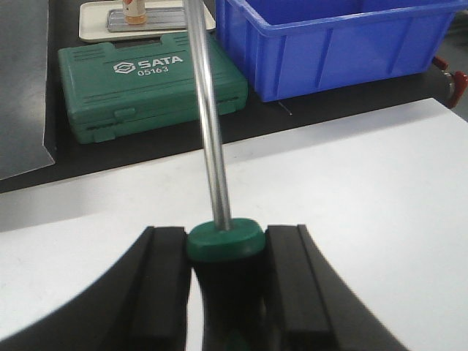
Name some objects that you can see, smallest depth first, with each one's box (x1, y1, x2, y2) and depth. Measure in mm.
1. green tool case: [58, 33, 248, 143]; 663 mm
2. blue plastic bin: [216, 0, 468, 102]; 693 mm
3. red clamp: [432, 56, 468, 109]; 935 mm
4. beige tray: [79, 0, 216, 42]; 1074 mm

